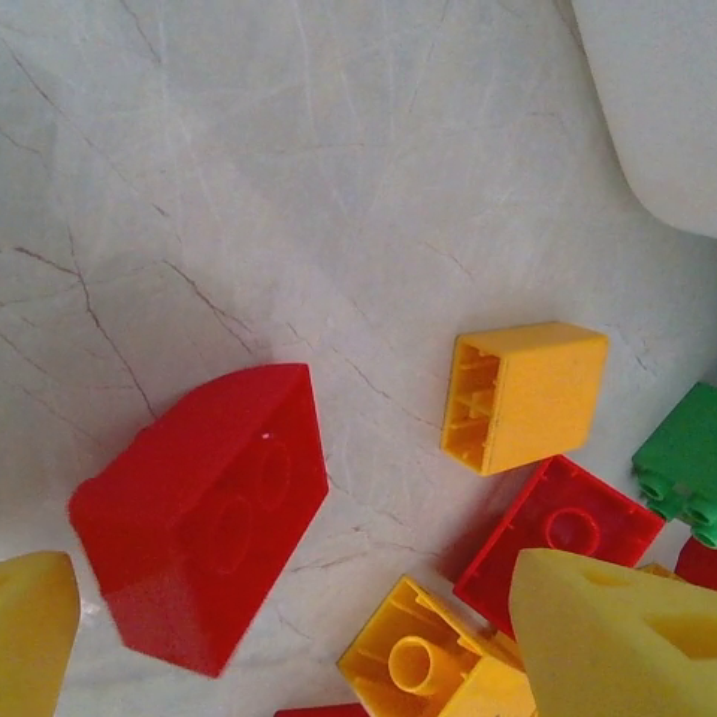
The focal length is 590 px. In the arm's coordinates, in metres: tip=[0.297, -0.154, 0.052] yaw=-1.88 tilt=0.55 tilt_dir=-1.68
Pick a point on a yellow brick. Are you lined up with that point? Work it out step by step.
Yellow brick: pixel (525, 381)
Spot straight below the gripper: (271, 557)
Offset right in the image ~ 0.072 m
Offset up in the image ~ 0.014 m
Image right, in the arm's axes = (cos(yaw), sin(yaw)) = (cos(-1.88), sin(-1.88)) = (-0.304, -0.953)
Image up, in the arm's axes = (-sin(yaw), cos(yaw)) = (0.953, -0.304)
Move = offset right * image right + offset up * image up = 0.072 * (-0.304, -0.953) + 0.014 * (0.953, -0.304) = (-0.009, -0.073) m
Goal = tip + move = (0.297, -0.154) + (-0.009, -0.073) = (0.288, -0.227) m
Length of the move = sqrt((-0.009)**2 + (-0.073)**2) = 0.074 m
Lined up (within 0.02 m)? 0.074 >= 0.02, so no
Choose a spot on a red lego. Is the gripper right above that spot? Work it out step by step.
Red lego: pixel (188, 526)
Spot straight below the gripper: (271, 557)
Offset right in the image ~ -0.016 m
Offset up in the image ~ 0.015 m
Image right, in the arm's axes = (cos(yaw), sin(yaw)) = (cos(-1.88), sin(-1.88)) = (-0.304, -0.953)
Image up, in the arm's axes = (-sin(yaw), cos(yaw)) = (0.953, -0.304)
Move = offset right * image right + offset up * image up = -0.016 * (-0.304, -0.953) + 0.015 * (0.953, -0.304) = (0.019, 0.011) m
Goal = tip + move = (0.297, -0.154) + (0.019, 0.011) = (0.316, -0.143) m
Length of the move = sqrt(0.019**2 + 0.011**2) = 0.022 m
Lined up (within 0.02 m)? 0.022 >= 0.02, so no
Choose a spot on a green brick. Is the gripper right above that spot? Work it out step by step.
Green brick: pixel (704, 469)
Spot straight below the gripper: (271, 557)
Offset right in the image ~ 0.159 m
Offset up in the image ~ -0.033 m, ignoring height (the point only appears above the landing spot because of the viewpoint)
Image right, in the arm's axes = (cos(yaw), sin(yaw)) = (cos(-1.88), sin(-1.88)) = (-0.304, -0.953)
Image up, in the arm's axes = (-sin(yaw), cos(yaw)) = (0.953, -0.304)
Move = offset right * image right + offset up * image up = 0.159 * (-0.304, -0.953) + (-0.033) * (0.953, -0.304) = (-0.080, -0.141) m
Goal = tip + move = (0.297, -0.154) + (-0.080, -0.141) = (0.217, -0.295) m
Length of the move = sqrt((-0.080)**2 + (-0.141)**2) = 0.162 m
Lined up (within 0.02 m)? 0.162 >= 0.02, so no
